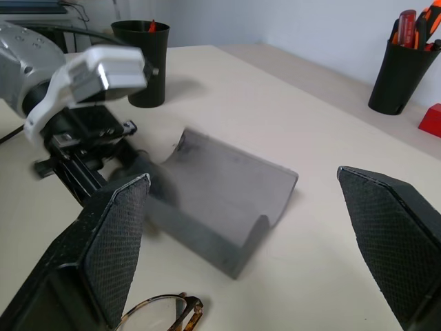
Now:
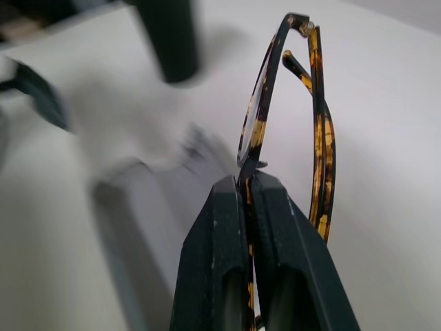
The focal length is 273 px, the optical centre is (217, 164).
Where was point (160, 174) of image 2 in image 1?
hidden
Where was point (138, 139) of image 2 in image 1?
hidden
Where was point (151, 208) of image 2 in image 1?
hidden
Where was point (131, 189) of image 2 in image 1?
hidden
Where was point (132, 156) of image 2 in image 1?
hidden
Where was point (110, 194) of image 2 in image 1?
hidden
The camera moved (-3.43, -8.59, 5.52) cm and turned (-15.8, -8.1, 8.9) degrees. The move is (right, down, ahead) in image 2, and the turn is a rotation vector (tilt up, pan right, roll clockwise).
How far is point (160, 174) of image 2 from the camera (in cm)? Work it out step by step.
In image 1: hidden, so can't triangulate
Depth: about 26.4 cm
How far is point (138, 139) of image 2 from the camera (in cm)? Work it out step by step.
In image 1: hidden, so can't triangulate
Depth: about 29.7 cm
